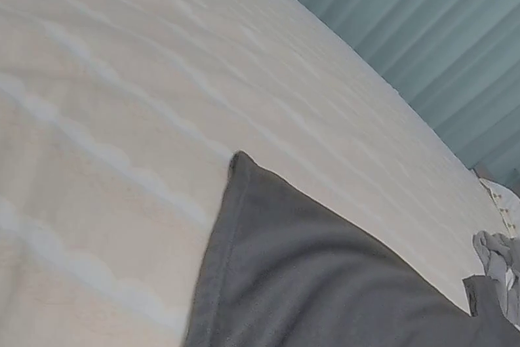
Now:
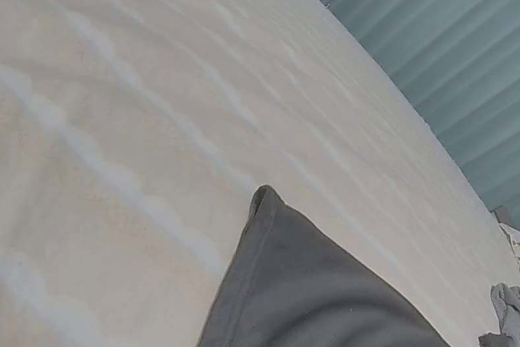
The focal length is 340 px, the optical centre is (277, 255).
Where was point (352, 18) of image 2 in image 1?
out of view
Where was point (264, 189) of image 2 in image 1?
[238, 154]
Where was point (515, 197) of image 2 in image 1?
[491, 151]
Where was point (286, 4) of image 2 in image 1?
out of view
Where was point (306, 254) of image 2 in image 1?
[282, 206]
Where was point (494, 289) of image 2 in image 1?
[476, 237]
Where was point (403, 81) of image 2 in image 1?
[367, 51]
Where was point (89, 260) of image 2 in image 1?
[96, 221]
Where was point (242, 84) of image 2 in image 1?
[208, 68]
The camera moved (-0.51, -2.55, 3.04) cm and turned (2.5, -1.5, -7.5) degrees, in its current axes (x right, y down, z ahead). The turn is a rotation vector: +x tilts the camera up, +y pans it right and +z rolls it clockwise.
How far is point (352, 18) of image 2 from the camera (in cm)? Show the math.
Same point in image 1: out of view, so can't triangulate
Depth ~ 130.7 cm
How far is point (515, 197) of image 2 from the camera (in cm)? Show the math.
Same point in image 1: (491, 151)
Lens distortion: too large to triangulate
Depth ~ 163.3 cm
